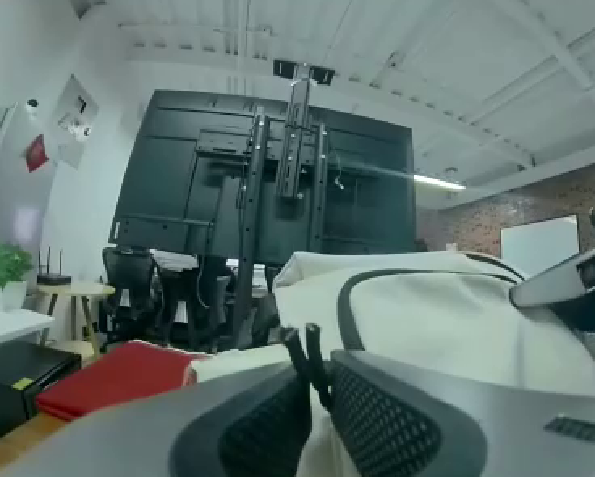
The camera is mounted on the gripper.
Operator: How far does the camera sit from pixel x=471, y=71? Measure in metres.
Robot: 1.790 m
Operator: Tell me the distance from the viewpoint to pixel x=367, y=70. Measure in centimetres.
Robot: 212.3 cm
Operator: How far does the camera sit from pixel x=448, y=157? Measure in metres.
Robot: 3.613 m
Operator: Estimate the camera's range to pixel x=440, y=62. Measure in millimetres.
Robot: 1790 mm
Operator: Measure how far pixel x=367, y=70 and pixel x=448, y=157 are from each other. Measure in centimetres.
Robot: 243.4 cm
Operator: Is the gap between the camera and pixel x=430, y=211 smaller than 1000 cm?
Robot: yes
